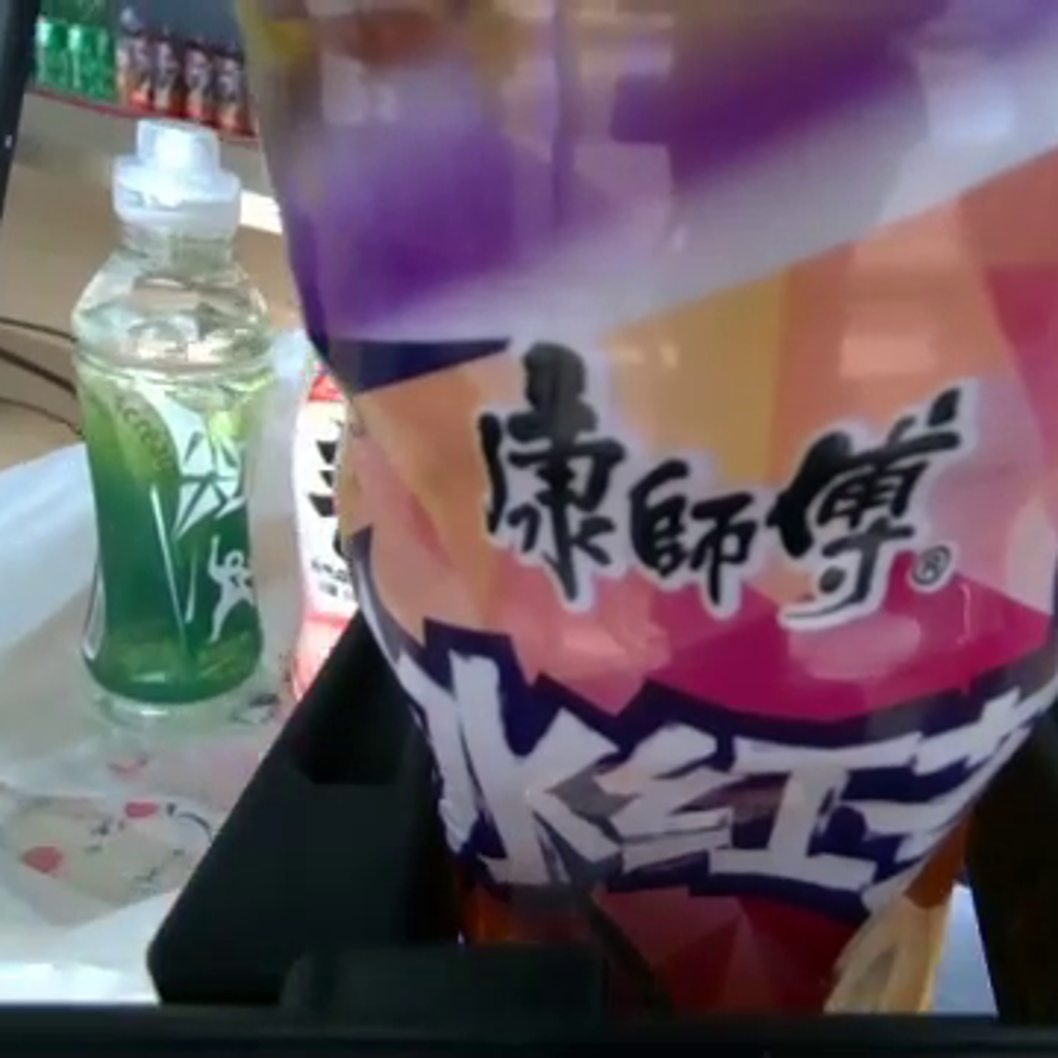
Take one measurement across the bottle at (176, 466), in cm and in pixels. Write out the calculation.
Real span ≈ 21.9 cm
Edge pixels: (167, 124), (183, 717)
Apparent span = sqrt((183 - 167)^2 + (717 - 124)^2) = 593 px
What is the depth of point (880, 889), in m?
0.079
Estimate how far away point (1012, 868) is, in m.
0.086
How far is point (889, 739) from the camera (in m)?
0.068
